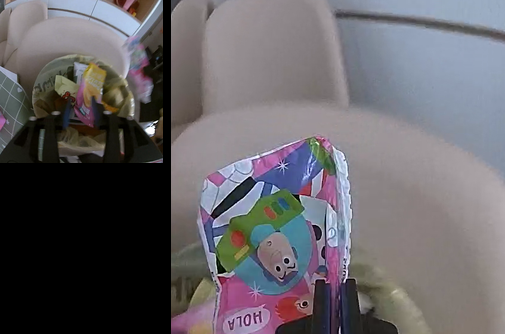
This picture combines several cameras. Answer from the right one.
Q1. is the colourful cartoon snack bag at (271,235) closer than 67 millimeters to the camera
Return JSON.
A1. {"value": false}

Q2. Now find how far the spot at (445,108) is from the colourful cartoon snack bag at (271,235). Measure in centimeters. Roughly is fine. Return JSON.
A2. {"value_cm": 74}

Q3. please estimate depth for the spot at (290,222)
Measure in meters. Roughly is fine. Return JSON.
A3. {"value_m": 0.14}

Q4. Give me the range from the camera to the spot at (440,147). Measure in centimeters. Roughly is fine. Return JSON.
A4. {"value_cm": 22}

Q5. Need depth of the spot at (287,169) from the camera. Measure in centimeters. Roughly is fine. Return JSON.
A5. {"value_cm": 14}

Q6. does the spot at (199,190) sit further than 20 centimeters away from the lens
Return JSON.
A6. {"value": true}

